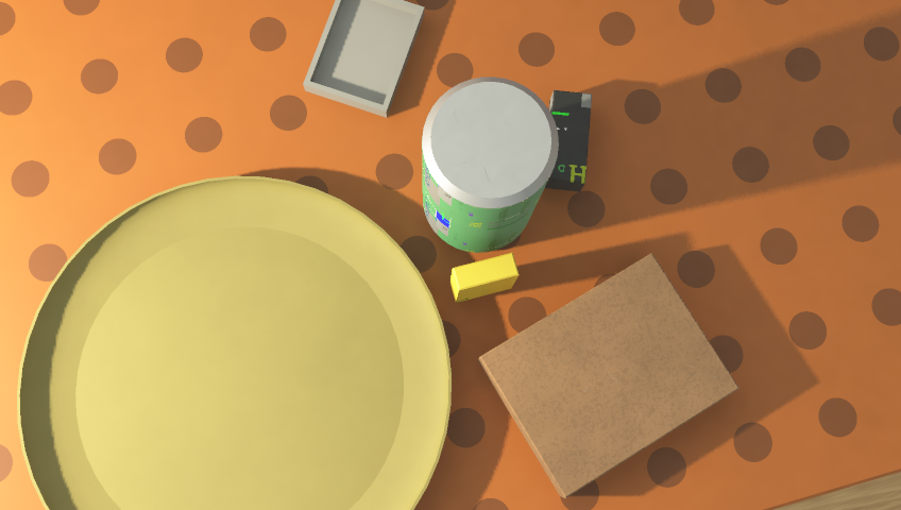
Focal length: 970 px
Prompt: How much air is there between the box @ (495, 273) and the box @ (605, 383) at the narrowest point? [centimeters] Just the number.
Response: 2.6

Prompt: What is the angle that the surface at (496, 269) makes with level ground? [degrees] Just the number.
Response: 0

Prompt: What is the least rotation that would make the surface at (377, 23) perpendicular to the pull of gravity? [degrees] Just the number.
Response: 0

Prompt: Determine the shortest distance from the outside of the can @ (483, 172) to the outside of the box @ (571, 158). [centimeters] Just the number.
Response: 0.7

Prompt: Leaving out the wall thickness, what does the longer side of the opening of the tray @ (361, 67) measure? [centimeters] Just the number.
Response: 6.4

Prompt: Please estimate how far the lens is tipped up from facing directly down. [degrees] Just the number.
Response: 11

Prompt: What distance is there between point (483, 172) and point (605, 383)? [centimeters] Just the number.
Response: 15.4

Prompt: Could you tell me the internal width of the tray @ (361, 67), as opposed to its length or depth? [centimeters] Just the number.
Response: 4.6

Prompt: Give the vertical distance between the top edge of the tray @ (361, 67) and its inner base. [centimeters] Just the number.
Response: 0.8

